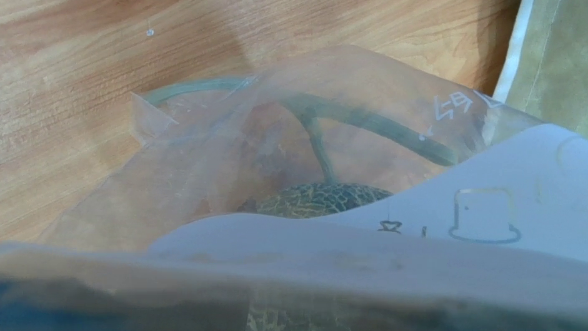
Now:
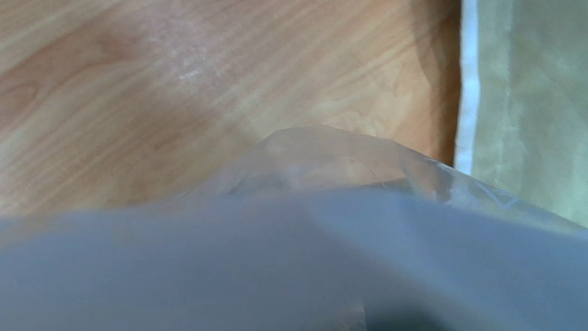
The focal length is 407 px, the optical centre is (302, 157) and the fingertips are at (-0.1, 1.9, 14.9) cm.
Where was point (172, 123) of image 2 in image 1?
[309, 21]
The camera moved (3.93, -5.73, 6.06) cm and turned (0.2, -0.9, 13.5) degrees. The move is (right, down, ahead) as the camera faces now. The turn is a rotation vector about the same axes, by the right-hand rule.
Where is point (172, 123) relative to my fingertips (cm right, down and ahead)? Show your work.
In image 1: (309, 21)
Lens distortion: small
Corrected for the turn = (309, 21) rotated by (-0.2, 0.9, -13.5) degrees = (284, 24)
Disparity in x = 284 − 172 = 112 px
Pixels from centre = 284 − 302 = -18 px
Depth = (focal length × move right − pixels from centre × move ahead) / disparity = (407 × 3.93 − (-18) × 6.06) / 112 = (1599.51 − (-109.08)) / 112 = 1708.59 / 112 = 15.3 cm
Right of the camera = (x − centre x) × depth / focal length = (172 − 302) × 15.3 / 407 = -4.9 cm
Down from the camera = (y − centre y) × depth / focal length = (123 − 157) × 15.3 / 407 = -1.3 cm
From the fingertips = (right, down, depth) − fingertips = (-4.9, -1.3, 15.3) − (-0.1, 1.9, 14.9) = (-4.8, -3.2, 0.4) cm
Between the fingers? no
